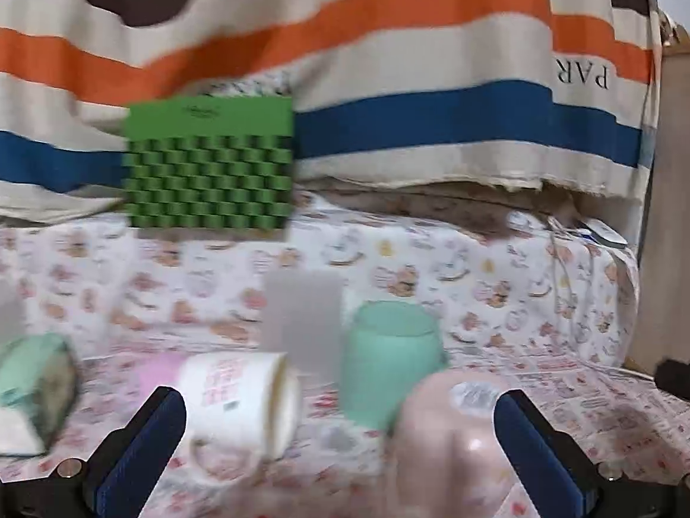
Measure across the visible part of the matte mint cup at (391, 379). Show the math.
Real size ≈ 11.5 cm
Edges: (384, 430), (402, 300)
Size in pixels = √((402 - 384)² + (430 - 300)²) = 131 px
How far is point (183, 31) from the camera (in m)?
0.323
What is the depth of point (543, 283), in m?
0.426
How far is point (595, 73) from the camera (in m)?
0.332
